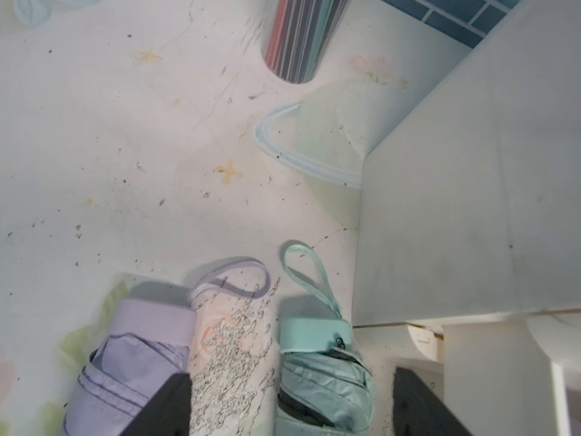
<question>If the end effector travels 7 cm straight along where it's pointed, does it stop short of the strap seen at (208, 283)?
a. Yes
b. No</question>
<answer>a.</answer>
<question>If I wanted my jaws lined up with the strap seen at (208, 283), how far would I slide sideways?
a. 6.6 cm right
b. 6.6 cm left</question>
<answer>b.</answer>
